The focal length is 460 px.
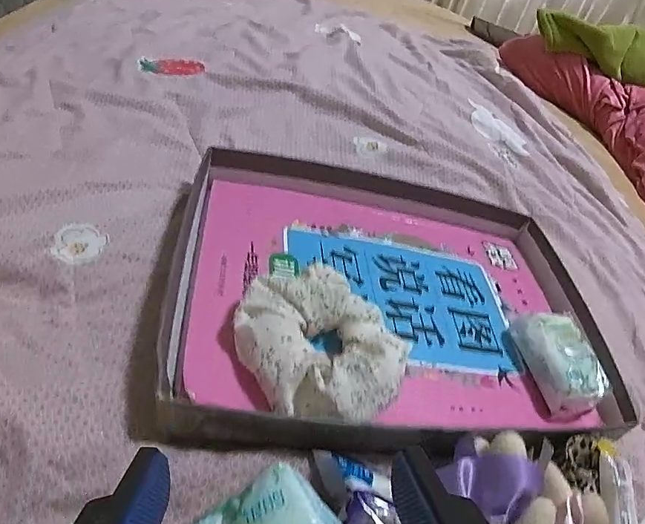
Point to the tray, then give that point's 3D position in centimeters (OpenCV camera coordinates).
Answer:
(171, 331), at (-7.5, 3.3, 21.5)

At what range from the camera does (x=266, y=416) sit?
0.596 feet

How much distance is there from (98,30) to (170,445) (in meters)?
0.564

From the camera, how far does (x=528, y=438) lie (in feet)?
0.711

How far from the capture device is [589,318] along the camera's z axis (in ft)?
1.038

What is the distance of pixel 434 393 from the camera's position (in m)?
0.252

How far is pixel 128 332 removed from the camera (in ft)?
0.760

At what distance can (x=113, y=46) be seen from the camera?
1.575 feet

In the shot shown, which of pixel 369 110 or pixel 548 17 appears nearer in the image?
pixel 369 110

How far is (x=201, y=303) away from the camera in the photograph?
0.832ft

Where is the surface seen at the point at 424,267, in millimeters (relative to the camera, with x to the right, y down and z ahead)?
(78, 3, 342)

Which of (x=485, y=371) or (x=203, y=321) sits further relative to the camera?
(x=485, y=371)

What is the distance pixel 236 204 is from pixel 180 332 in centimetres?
13.3

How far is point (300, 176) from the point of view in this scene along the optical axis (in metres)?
0.364

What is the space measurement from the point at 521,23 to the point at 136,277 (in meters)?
3.036

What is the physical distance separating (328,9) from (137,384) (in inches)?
32.94

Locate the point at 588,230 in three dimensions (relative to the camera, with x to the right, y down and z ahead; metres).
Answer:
(0.317, -0.049, 0.480)

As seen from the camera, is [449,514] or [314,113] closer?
[449,514]
